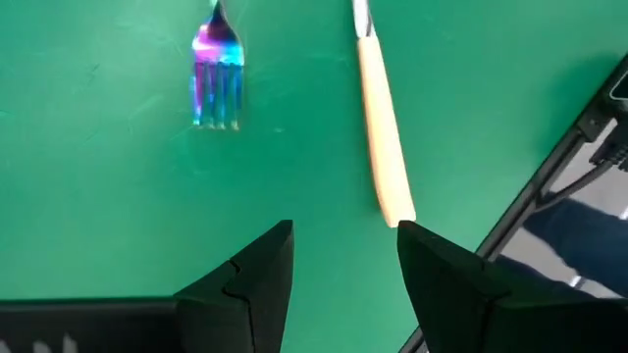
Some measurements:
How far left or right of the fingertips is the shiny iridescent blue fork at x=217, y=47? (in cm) 5.9 cm to the left
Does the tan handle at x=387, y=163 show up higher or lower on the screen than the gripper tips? higher
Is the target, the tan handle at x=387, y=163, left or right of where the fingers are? right
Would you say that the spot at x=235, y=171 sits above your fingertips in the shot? yes
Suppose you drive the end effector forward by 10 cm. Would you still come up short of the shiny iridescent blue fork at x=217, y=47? no
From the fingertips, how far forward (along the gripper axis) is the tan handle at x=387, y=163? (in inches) roughly 3.0 in
